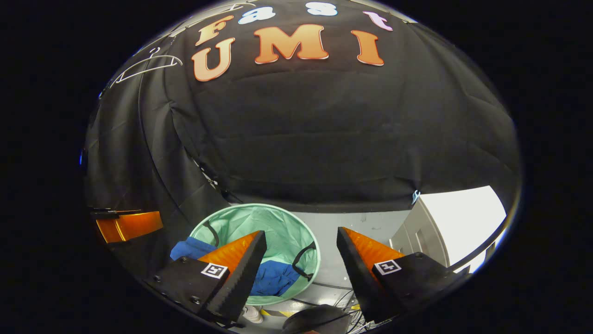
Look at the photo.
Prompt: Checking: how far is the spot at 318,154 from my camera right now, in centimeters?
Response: 85.5 cm

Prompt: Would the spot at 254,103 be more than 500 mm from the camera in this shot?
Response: yes

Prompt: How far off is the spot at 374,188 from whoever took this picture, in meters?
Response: 0.985 m

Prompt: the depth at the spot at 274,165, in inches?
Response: 36.2 in

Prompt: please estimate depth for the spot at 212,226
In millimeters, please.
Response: 384 mm

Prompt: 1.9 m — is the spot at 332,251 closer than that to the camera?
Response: yes

